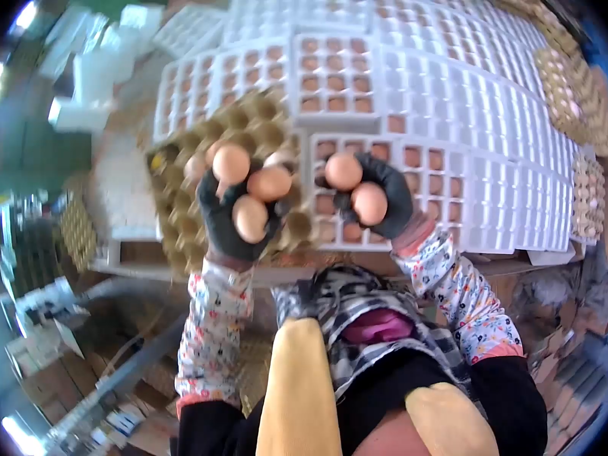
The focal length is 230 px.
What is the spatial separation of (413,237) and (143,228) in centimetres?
73.3

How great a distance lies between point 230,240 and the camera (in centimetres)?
26.3

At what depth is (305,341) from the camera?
230 mm

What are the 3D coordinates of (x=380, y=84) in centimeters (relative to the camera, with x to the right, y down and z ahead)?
(16.9, -32.2, 43.0)

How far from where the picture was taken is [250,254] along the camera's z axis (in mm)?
275

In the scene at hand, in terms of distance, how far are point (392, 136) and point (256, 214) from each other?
14.03 inches

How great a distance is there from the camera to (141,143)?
55.9 cm

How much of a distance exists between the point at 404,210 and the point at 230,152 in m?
0.200

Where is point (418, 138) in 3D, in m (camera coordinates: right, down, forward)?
(0.250, -0.197, 0.439)

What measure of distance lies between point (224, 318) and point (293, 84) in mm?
475

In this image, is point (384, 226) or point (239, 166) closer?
point (239, 166)

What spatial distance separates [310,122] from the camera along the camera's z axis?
1.510 ft

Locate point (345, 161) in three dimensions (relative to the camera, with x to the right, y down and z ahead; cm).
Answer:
(4.6, -7.3, 24.7)

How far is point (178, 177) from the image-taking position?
0.371m

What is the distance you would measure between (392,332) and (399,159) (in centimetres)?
34.9

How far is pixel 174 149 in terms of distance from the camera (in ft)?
1.200

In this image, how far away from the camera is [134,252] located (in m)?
0.800

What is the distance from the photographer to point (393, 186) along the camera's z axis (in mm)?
249

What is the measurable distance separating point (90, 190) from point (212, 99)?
2.115ft
